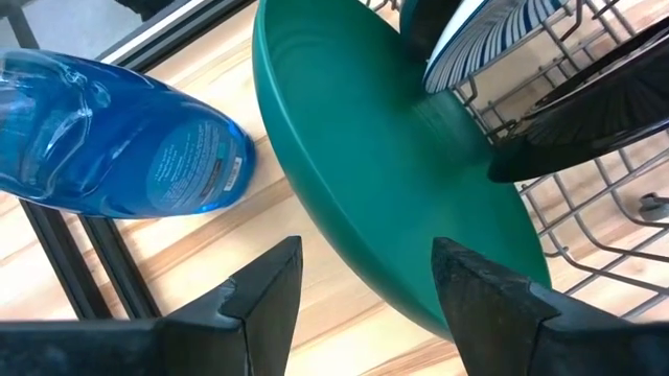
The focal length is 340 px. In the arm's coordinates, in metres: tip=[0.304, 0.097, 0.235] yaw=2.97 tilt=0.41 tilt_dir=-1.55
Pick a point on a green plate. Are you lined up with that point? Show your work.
Green plate: pixel (382, 147)
Going straight down, the gripper lands at: (368, 248)
Error right in the picture ≈ 0.009 m
Error up in the picture ≈ 0.049 m
Picture right, in the arm's axes = (cos(yaw), sin(yaw)) = (cos(2.97), sin(2.97)) = (-0.985, 0.171)
Picture up, in the arm's axes = (-sin(yaw), cos(yaw)) = (-0.171, -0.985)
Move = error right × picture right + error up × picture up = 0.009 × (-0.985, 0.171) + 0.049 × (-0.171, -0.985) = (-0.017, -0.047) m
New position = tip + move = (0.304, 0.097) + (-0.017, -0.047) = (0.287, 0.050) m
Distance to move = √((-0.017)² + (-0.047)²) = 0.050 m
Lined up (within 0.02 m)? 0.050 ≥ 0.02, so no
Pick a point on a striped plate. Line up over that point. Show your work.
Striped plate: pixel (491, 24)
Going straight down, the gripper lands at: (368, 248)
Error right in the picture ≈ 0.074 m
Error up in the picture ≈ 0.120 m
Picture right, in the arm's axes = (cos(yaw), sin(yaw)) = (cos(2.97), sin(2.97)) = (-0.985, 0.171)
Picture up, in the arm's axes = (-sin(yaw), cos(yaw)) = (-0.171, -0.985)
Move = error right × picture right + error up × picture up = 0.074 × (-0.985, 0.171) + 0.120 × (-0.171, -0.985) = (-0.093, -0.106) m
New position = tip + move = (0.304, 0.097) + (-0.093, -0.106) = (0.211, -0.009) m
Distance to move = √((-0.093)² + (-0.106)²) = 0.141 m
Lined up already (within 0.02 m)? 0.141 ≥ 0.02, so no
